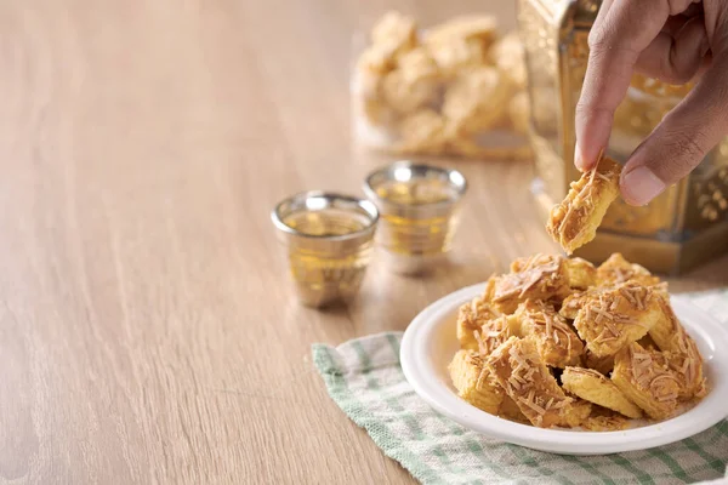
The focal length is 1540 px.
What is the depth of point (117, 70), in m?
1.246
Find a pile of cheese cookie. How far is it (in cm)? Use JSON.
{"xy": [575, 346], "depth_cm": 74.3}
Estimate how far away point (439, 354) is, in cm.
78.6
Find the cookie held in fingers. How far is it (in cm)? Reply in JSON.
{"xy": [585, 206], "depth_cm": 74.7}
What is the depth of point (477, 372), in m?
0.738
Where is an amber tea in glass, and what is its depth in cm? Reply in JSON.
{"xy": [325, 244], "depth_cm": 85.8}
